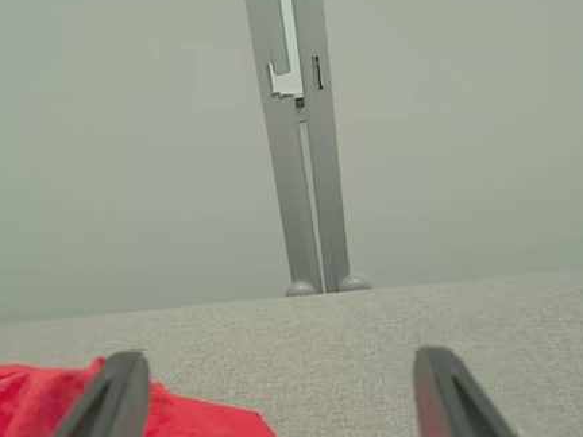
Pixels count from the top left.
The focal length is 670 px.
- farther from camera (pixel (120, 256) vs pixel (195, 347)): pixel (120, 256)
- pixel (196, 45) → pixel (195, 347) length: 0.398 metres
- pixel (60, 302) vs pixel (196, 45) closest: pixel (196, 45)
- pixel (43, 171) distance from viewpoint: 0.803 metres
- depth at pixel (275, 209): 0.805 metres
